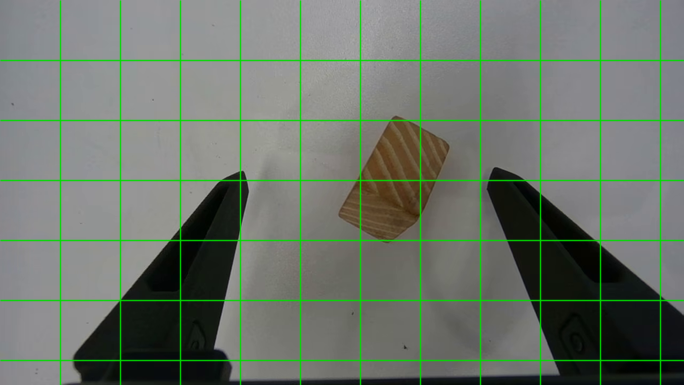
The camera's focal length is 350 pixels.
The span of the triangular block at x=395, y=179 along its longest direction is 5cm.
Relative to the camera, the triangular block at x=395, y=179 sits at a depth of 12cm.
